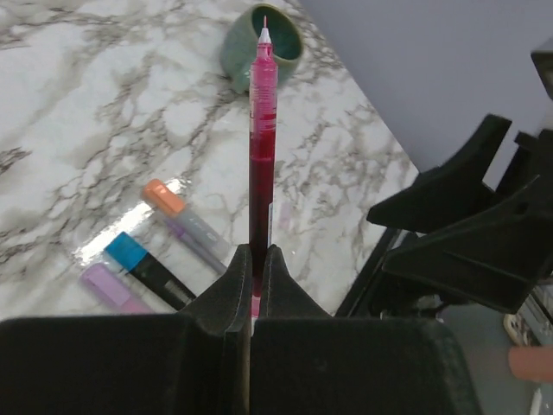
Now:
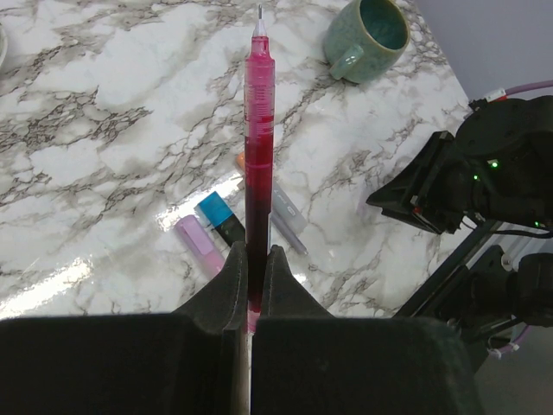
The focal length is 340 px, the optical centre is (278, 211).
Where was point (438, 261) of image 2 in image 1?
[364, 258]
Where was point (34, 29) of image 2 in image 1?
out of view
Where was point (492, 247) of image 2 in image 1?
[409, 234]
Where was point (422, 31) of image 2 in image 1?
[316, 38]
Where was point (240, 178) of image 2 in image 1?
[151, 211]
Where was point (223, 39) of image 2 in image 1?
[108, 61]
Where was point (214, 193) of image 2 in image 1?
[122, 233]
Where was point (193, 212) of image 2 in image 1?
[100, 259]
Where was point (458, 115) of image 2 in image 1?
[361, 115]
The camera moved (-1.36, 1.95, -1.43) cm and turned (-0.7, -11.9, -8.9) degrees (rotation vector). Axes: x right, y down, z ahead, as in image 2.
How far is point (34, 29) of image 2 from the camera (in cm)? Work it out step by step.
Same point in image 1: out of view, so can't triangulate
Depth ≈ 34.1 cm
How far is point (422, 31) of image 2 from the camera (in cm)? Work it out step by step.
Same point in image 1: (316, 38)
Lens distortion: small
Without the rotation = (316, 38) rotated by (0.7, 11.9, 8.9) degrees = (420, 37)
Parallax in y = 37 - 31 = 6 px, too small to triangulate
Depth ≈ 62.8 cm
